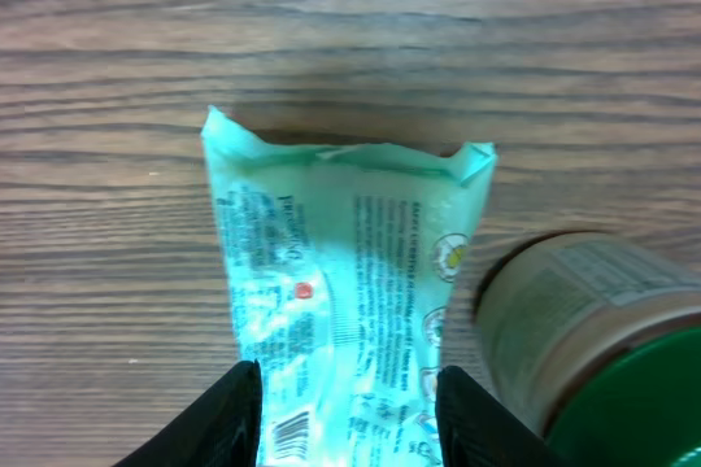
L/R of the green lid w.r.t. gripper:
Right.
